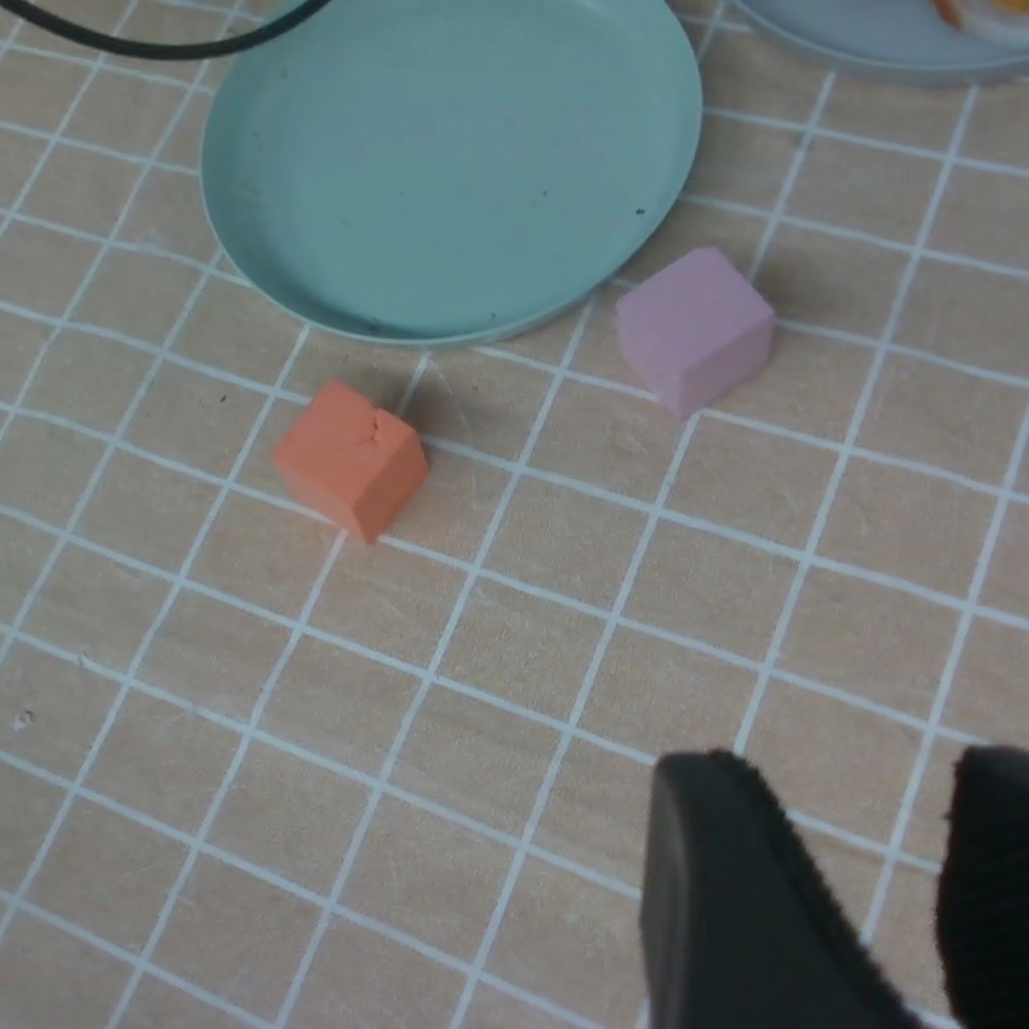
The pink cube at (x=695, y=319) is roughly 44 mm across.
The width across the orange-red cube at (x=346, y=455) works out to 47 mm.
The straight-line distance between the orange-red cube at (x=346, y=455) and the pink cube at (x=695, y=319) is 120 mm.
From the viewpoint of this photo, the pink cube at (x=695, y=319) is 416 mm away.
